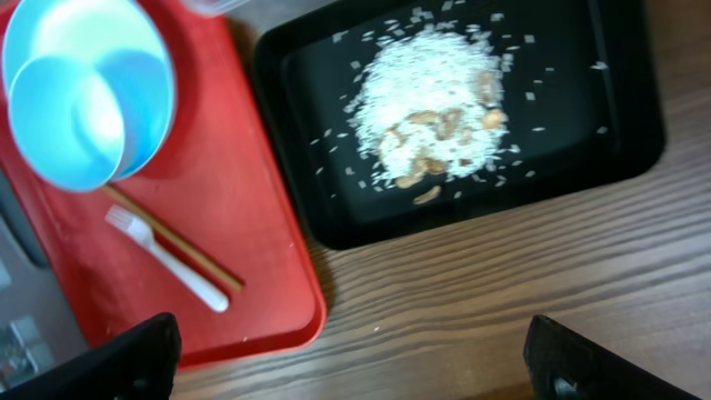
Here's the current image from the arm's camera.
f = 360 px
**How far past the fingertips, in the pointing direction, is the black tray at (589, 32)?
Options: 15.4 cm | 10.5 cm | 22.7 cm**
22.7 cm

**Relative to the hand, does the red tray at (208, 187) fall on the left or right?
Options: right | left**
left

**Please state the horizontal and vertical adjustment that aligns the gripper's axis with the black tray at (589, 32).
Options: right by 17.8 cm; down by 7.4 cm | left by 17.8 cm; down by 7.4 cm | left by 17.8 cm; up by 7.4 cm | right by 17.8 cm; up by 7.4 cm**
right by 17.8 cm; up by 7.4 cm

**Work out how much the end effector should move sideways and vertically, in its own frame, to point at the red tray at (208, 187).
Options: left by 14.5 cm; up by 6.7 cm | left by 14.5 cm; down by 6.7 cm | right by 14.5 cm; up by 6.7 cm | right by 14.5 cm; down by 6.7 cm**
left by 14.5 cm; down by 6.7 cm

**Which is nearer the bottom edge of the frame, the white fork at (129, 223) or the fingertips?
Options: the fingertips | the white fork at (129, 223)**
the fingertips

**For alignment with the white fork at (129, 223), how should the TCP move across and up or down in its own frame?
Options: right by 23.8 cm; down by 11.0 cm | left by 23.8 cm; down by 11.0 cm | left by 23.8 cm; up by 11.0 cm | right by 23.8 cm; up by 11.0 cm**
left by 23.8 cm; down by 11.0 cm

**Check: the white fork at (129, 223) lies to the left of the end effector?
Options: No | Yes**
Yes

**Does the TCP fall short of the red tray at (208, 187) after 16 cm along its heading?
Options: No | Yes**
Yes

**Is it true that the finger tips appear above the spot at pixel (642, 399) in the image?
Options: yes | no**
yes

